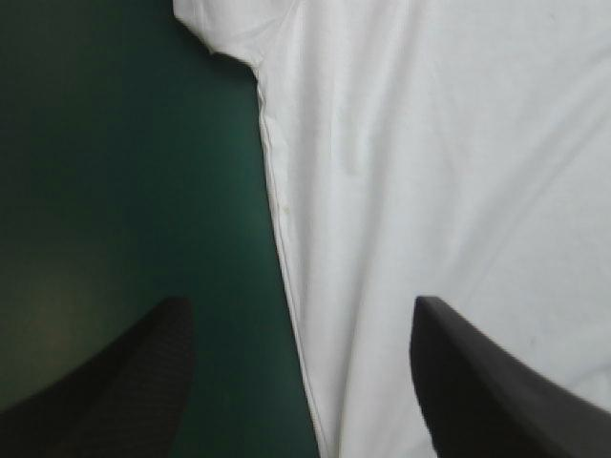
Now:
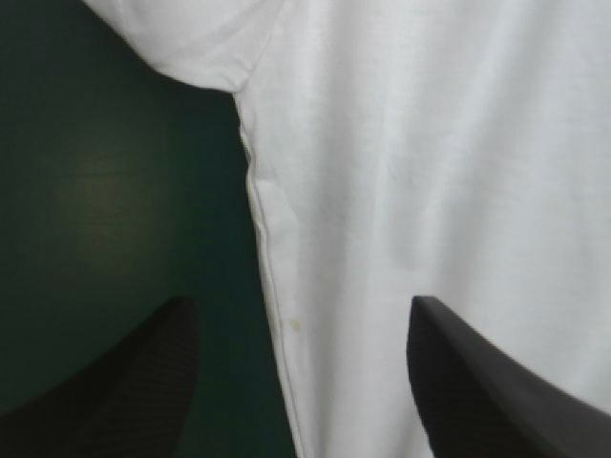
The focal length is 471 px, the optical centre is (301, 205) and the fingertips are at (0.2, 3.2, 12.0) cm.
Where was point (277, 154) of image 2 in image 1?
[276, 104]
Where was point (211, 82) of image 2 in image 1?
[244, 57]
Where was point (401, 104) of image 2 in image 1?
[342, 77]
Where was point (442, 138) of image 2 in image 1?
[365, 97]
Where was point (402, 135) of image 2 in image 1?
[344, 95]
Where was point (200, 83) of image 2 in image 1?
[239, 57]
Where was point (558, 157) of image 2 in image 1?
[427, 110]
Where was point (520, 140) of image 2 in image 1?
[406, 100]
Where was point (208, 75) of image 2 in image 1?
[244, 53]
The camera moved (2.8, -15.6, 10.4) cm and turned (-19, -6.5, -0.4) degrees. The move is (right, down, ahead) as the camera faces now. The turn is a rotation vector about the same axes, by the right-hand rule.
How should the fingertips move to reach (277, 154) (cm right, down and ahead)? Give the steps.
In image 1: (276, 104)
Lens distortion: small
Without the rotation = (276, 104) rotated by (19, 6.5, 0.4) degrees = (332, -79)
Parallax in y = -79 − 154 = -233 px
Pixels from centre = -79 − 205 = -284 px
Depth = (focal length × move down − pixels from centre × move ahead) ÷ parallax = (471 × (-15.6) − (-284) × 10.4) ÷ (-233) = (-7347.6 − (-2953.6)) ÷ (-233) = -4394 ÷ (-233) = 18.9 cm
Right of the camera = (x − centre x) × depth ÷ focal length = (277 − 301) × 18.9 ÷ 471 = -1.0 cm
Down from the camera = (y − centre y) × depth ÷ focal length = (154 − 205) × 18.9 ÷ 471 = -2.0 cm
From the fingertips = (right, down, depth) − fingertips = (-1.0, -2.0, 18.9) − (0.2, 3.2, 12.0) = (-1.2, -5.2, 6.9) cm
Between the fingers? no
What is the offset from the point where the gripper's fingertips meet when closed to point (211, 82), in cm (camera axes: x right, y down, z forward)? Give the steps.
In image 1: (244, 57)
Lens distortion: small
Without the rotation = (244, 57) rotated by (19, 6.5, 0.4) degrees = (295, -141)
Parallax in y = -141 − 82 = -223 px
Pixels from centre = -141 − 205 = -346 px
Depth = (focal length × move down − pixels from centre × move ahead) ÷ parallax = (471 × (-15.6) − (-346) × 10.4) ÷ (-223) = (-7347.6 − (-3598.4)) ÷ (-223) = -3749.2 ÷ (-223) = 16.8 cm
Right of the camera = (x − centre x) × depth ÷ focal length = (211 − 301) × 16.8 ÷ 471 = -3.2 cm
Down from the camera = (y − centre y) × depth ÷ focal length = (82 − 205) × 16.8 ÷ 471 = -4.4 cm
From the fingertips = (right, down, depth) − fingertips = (-3.2, -4.4, 16.8) − (0.2, 3.2, 12.0) = (-3.4, -7.6, 4.8) cm
Between the fingers? no
